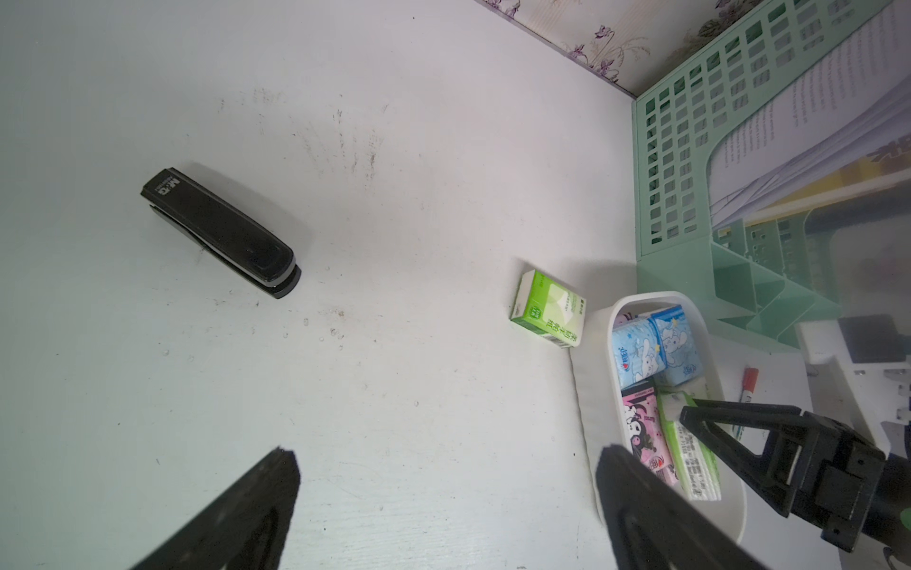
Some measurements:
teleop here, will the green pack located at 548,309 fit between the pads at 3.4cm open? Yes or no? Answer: no
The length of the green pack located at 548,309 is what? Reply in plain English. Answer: 7.8cm, roughly.
